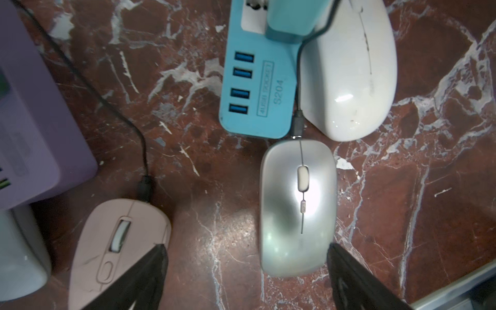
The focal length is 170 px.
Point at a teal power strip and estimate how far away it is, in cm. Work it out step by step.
Location: (255, 88)
Edge pixels: (224, 65), (295, 73)
Size in pixels = sqrt((295 - 224)^2 + (73 - 65)^2) = 71 px
Actual size ≈ 4.8 cm
Distance = focal length * actual size / size in pixels = 170 * 4.8 / 71 = 11.5 cm
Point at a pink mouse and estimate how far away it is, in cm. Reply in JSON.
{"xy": [120, 242], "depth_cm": 11.8}
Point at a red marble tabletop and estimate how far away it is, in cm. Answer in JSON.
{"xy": [429, 187], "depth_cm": 16.3}
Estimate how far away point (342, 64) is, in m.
0.114
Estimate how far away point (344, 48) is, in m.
0.113
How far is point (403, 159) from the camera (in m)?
0.159
